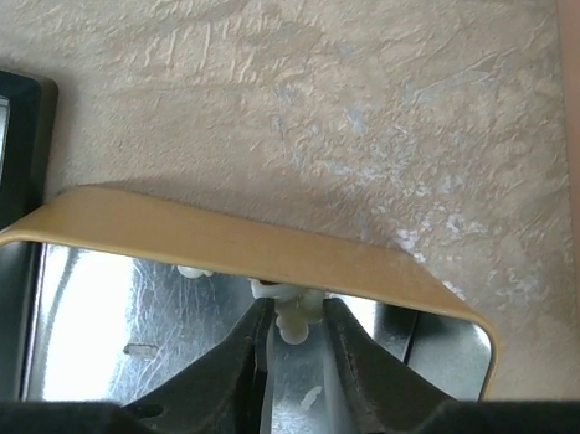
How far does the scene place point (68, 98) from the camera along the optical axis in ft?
0.484

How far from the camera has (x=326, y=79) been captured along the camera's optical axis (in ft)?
0.504

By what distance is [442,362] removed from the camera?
14.5 cm

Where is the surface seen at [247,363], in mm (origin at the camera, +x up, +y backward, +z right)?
(-27, -96, -8)

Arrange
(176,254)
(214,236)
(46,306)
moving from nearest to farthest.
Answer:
(176,254), (214,236), (46,306)

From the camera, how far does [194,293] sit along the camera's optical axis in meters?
0.158

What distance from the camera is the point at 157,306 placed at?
158 millimetres

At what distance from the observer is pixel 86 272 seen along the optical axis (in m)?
0.154

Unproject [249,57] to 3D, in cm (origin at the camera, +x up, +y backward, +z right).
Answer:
(4.3, -15.0, -1.1)

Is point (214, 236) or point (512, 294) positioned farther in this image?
point (512, 294)

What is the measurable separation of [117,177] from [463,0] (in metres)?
0.109

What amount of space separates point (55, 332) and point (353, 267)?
9.0cm

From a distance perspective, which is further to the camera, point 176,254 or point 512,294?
point 512,294

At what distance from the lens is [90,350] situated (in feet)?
0.519

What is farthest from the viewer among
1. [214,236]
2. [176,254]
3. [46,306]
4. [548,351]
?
[548,351]

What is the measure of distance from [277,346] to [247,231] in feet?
0.146

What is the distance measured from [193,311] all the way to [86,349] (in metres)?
0.033

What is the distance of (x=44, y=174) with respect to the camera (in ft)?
0.480

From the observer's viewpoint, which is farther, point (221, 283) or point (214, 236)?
point (221, 283)

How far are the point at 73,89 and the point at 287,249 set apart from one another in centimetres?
7.2

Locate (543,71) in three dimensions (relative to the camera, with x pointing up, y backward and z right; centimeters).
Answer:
(4.3, -16.0, 7.5)

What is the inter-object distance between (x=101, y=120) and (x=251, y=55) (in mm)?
44

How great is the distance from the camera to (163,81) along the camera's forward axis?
14.9 cm
